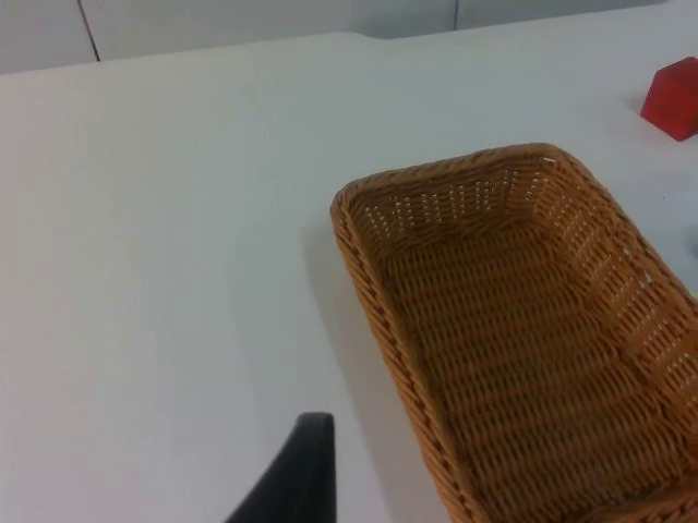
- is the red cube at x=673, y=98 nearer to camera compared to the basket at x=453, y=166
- No.
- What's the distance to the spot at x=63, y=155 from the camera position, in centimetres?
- 61.2 cm.
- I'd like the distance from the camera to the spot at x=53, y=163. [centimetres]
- 60.4 cm.
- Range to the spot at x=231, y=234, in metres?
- 0.546 m.
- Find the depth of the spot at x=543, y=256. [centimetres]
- 51.8 cm.
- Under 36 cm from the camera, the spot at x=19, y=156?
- No.
